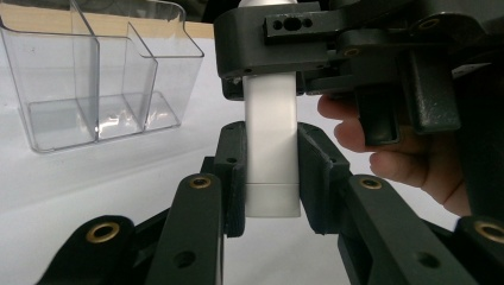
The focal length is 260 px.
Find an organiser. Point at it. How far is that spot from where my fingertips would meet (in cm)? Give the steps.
Where the fingertips would meet: pixel (275, 147), depth ≈ 11.2 cm
Organiser: pixel (106, 56), depth ≈ 16.8 cm
Ahead = object depth − fingertip depth = 16.8 − 11.2 = 5.6 cm
Right of the fingertips ≈ -10.6 cm
Down from the fingertips ≈ -5.9 cm
Straight-line distance = √(ahead² + right² + down²) = √(5.6² + (-10.6)² + (-5.9)²) = 13.4 cm
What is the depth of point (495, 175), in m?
0.11
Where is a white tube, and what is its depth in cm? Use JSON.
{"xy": [271, 197], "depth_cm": 9.3}
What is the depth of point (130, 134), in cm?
24.3
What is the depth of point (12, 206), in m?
0.17
